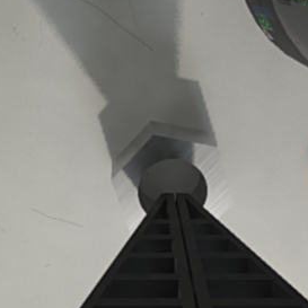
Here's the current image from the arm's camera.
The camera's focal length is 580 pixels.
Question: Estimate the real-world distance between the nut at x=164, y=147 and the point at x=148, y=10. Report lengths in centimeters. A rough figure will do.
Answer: 4 centimeters

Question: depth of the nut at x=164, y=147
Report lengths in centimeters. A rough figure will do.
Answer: 17 centimeters

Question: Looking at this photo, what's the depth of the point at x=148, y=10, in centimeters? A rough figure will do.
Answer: 17 centimeters

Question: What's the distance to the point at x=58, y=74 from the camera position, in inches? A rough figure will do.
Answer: 7 inches

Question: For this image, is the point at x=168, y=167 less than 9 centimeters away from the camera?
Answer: no

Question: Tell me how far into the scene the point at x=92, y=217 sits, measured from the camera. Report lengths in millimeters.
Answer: 191 millimeters

